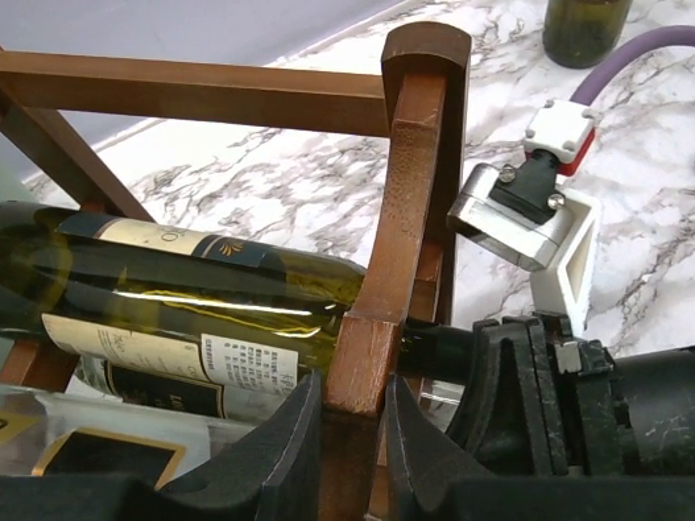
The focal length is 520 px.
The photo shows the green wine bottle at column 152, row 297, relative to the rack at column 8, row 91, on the right.
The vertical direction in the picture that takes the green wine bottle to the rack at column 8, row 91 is up.
